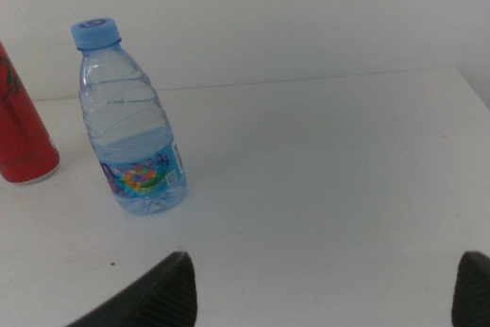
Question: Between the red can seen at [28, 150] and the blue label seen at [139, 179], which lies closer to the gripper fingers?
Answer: The blue label

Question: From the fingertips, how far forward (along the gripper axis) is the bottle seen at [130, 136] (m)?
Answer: 0.227 m

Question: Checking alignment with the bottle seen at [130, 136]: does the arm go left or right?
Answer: Left

